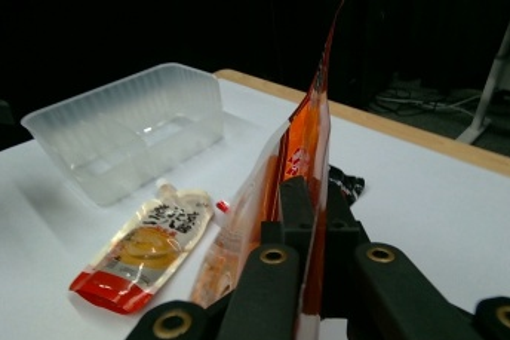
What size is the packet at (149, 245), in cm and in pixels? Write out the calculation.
Physical span ≈ 15.8 cm
Opposite edges: (99, 305), (197, 190)
Apparent span = √((197 − 99)² + (305 − 190)²) = 151 px
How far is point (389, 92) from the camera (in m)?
2.078
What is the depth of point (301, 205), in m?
0.087
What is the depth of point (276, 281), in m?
0.061
